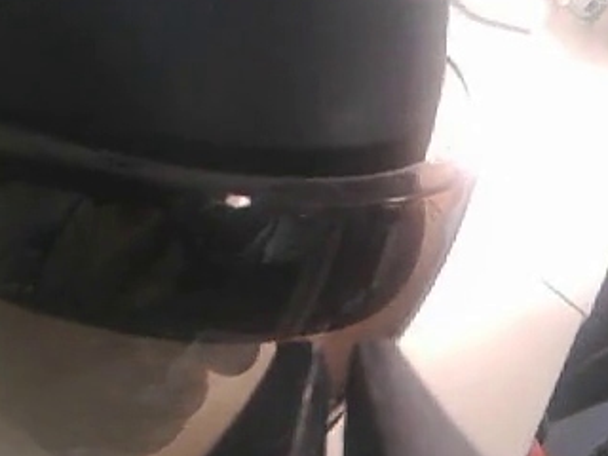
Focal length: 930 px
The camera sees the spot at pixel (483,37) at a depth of fifty-one inches.
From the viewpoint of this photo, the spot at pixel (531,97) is forty-seven inches away.
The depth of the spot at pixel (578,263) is thirty-six inches.
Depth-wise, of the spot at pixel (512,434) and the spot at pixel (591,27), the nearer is the spot at pixel (512,434).
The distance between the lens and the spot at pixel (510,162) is forty inches.
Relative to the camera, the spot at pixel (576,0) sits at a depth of sixty-four inches.
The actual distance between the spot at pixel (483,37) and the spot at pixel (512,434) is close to thirty inches.
